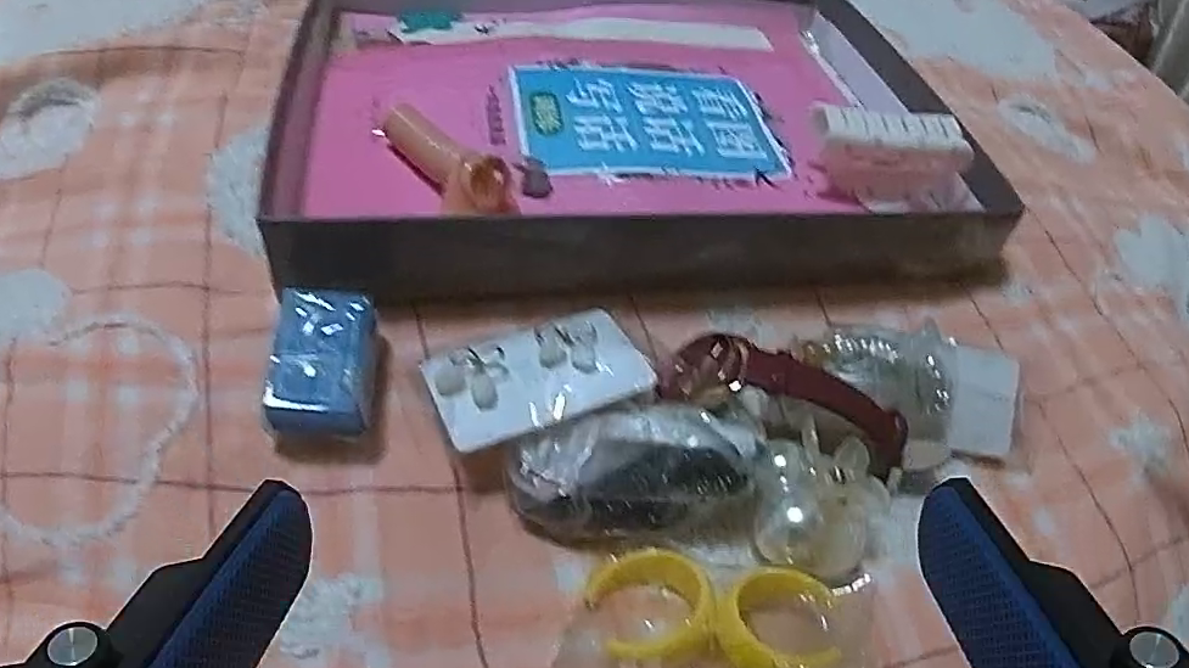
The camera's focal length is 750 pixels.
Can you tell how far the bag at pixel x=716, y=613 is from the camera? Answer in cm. 18.3 centimetres
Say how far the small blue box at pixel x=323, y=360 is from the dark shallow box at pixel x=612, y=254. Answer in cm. 10.3 centimetres
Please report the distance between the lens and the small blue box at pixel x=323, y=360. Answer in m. 0.209 metres
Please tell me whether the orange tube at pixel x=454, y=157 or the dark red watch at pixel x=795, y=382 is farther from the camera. the orange tube
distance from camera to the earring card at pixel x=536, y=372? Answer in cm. 22.7 centimetres
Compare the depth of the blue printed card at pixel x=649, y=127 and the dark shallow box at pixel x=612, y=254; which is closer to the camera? the dark shallow box
